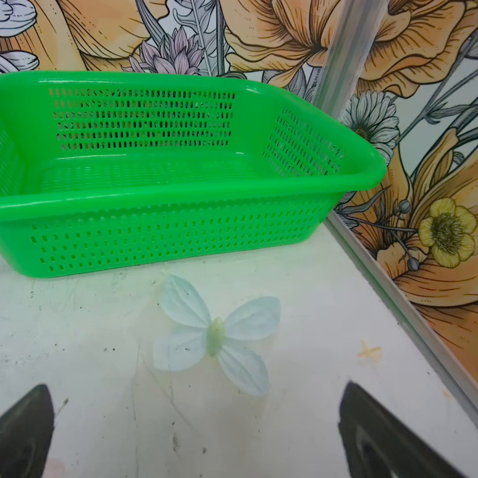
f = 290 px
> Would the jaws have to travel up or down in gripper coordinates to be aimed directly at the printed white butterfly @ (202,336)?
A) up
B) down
B) down
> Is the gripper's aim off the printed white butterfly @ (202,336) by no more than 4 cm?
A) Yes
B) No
B) No
